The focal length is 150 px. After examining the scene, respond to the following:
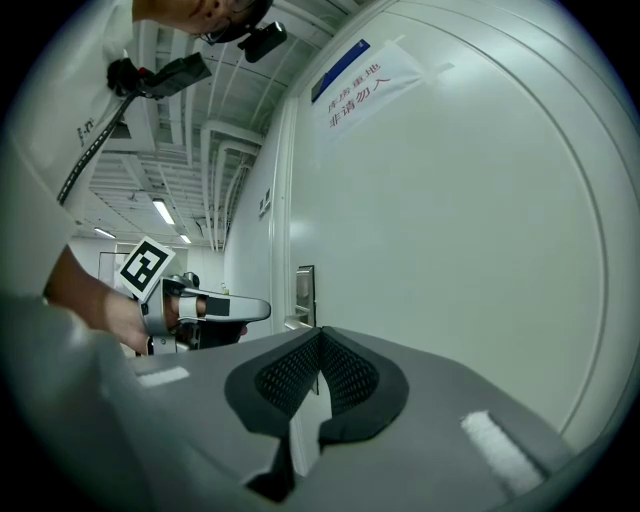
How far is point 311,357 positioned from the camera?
90 millimetres

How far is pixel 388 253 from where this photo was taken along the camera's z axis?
197 mm

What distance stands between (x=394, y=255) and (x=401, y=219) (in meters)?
0.049

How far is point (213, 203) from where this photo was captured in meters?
2.001

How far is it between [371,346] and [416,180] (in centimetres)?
19.5

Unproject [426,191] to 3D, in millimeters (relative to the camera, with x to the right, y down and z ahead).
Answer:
(128, -76, 154)

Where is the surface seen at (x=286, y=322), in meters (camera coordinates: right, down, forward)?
(-0.077, 0.153, 0.315)

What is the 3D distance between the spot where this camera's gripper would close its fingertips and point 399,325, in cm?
13.4

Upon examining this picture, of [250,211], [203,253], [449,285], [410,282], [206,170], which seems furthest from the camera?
[203,253]

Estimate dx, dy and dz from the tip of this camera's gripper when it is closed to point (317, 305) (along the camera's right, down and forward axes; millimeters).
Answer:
(-1, 62, 218)

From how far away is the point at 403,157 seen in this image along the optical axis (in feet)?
0.579

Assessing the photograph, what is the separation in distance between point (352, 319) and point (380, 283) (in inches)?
3.33

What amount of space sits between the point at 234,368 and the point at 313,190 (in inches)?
14.93

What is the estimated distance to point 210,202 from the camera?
1.978 meters

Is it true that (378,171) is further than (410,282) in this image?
Yes

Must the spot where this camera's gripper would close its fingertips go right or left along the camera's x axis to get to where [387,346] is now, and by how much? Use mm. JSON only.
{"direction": "right", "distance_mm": 46}

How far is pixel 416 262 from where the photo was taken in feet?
0.538

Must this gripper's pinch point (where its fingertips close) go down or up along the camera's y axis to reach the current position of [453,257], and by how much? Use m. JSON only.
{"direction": "up", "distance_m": 0.049}

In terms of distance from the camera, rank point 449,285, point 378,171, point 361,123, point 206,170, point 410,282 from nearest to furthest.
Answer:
point 449,285, point 410,282, point 378,171, point 361,123, point 206,170

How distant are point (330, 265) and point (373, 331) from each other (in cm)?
14.5

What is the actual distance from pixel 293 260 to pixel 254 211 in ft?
2.289

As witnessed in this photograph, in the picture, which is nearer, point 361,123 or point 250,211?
point 361,123

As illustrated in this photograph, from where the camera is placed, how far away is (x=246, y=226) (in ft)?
3.722

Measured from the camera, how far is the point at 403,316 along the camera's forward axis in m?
0.171

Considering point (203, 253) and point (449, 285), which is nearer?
point (449, 285)

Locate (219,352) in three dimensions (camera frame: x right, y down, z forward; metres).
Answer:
(-0.053, 0.052, 0.062)

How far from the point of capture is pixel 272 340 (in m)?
0.083
